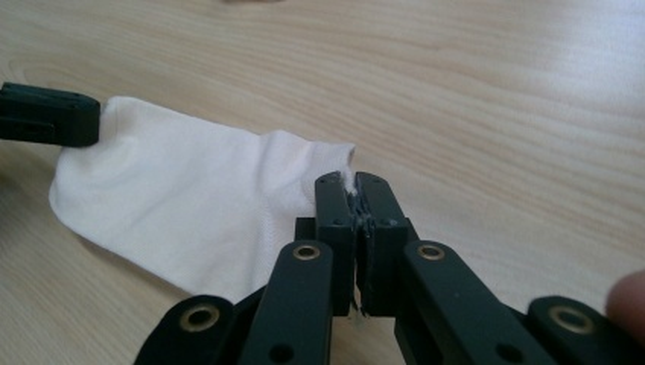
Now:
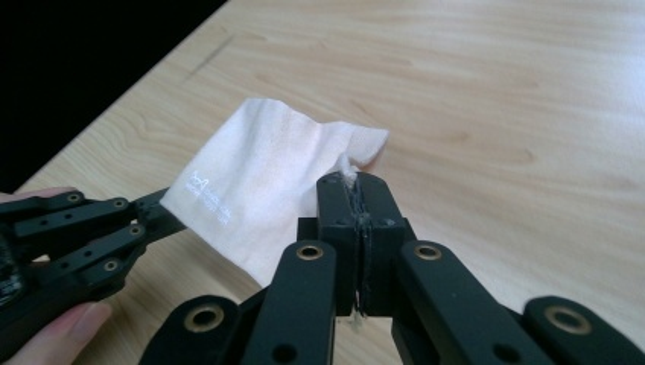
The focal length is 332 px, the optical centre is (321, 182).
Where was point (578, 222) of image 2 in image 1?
out of view
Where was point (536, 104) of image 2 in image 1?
out of view
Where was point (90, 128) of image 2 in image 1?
out of view
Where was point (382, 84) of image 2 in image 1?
out of view
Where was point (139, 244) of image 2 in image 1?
moved
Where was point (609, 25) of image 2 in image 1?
out of view
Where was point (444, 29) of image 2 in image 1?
out of view
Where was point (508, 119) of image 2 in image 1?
out of view
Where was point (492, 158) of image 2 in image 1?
out of view
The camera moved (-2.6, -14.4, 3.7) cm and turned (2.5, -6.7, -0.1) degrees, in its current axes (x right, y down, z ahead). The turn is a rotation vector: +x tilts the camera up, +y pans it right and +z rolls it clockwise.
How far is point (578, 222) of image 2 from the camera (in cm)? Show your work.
In image 1: out of view, so can't triangulate
Depth by eye ≈ 17.9 cm
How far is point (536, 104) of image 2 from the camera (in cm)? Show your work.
In image 1: out of view, so can't triangulate
Depth by eye ≈ 22.7 cm
